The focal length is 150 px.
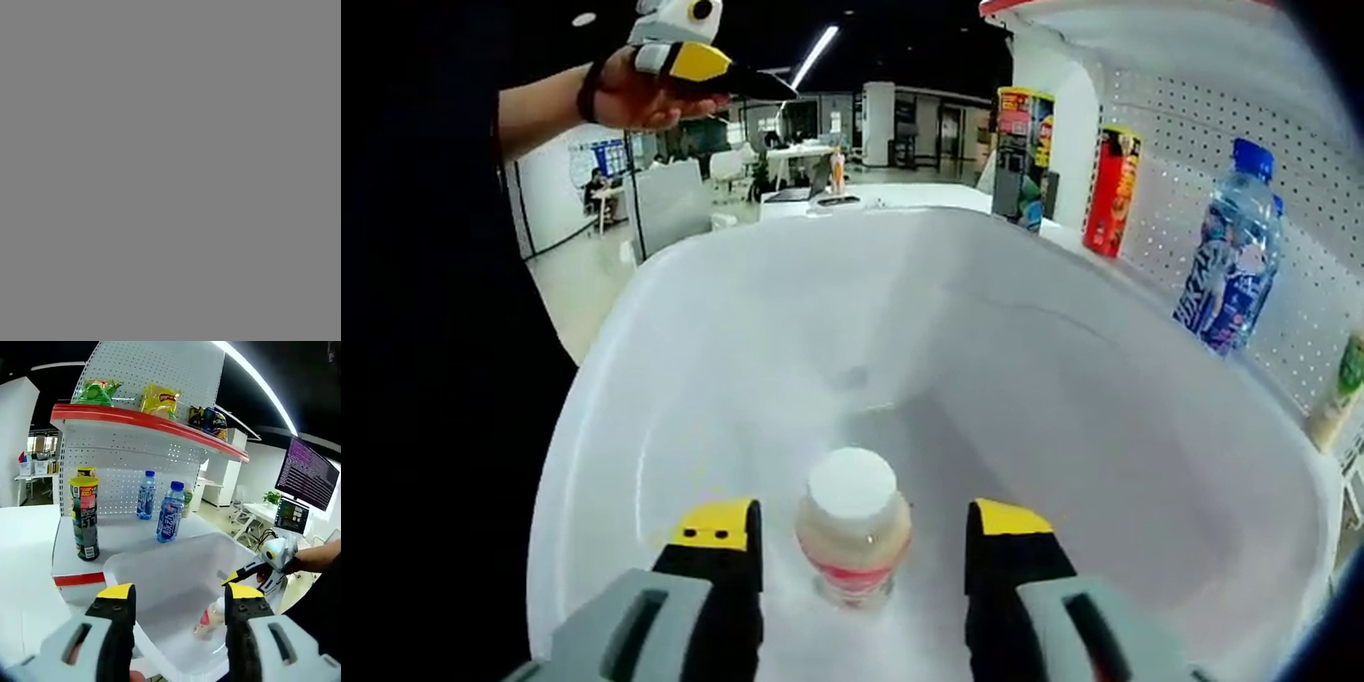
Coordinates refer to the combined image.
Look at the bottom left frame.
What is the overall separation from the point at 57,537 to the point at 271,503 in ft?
10.037

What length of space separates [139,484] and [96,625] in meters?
0.664

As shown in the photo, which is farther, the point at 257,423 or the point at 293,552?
the point at 257,423

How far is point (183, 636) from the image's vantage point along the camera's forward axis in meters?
0.324

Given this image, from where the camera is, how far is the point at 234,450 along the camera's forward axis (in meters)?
0.483

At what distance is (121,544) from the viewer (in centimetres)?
44.9

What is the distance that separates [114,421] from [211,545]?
464 millimetres

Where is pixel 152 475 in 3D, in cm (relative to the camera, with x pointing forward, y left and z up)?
(60.5, 7.6, 14.8)

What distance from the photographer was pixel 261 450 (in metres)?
4.162

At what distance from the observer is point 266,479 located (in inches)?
161.56

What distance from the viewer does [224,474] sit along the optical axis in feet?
13.753

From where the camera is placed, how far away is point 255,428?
3479 millimetres

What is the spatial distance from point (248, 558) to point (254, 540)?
8.757 feet

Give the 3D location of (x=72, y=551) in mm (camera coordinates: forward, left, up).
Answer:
(351, 284, -113)

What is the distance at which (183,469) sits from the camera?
0.761 metres

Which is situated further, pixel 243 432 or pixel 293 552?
pixel 243 432

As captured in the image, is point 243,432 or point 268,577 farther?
point 243,432
